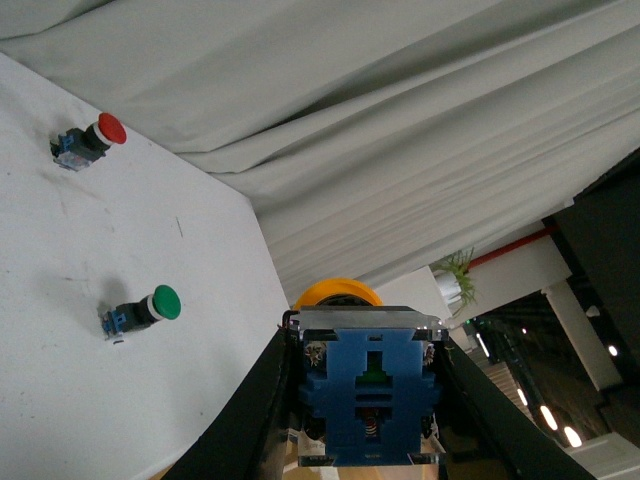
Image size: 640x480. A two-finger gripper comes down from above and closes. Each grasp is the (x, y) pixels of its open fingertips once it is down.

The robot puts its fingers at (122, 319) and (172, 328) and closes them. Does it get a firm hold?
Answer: Yes

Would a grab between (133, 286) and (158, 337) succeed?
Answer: Yes

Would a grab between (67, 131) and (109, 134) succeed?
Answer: Yes

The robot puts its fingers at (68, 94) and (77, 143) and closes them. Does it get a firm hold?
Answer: No

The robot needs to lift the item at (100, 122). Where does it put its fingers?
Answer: [[91, 117], [99, 163]]

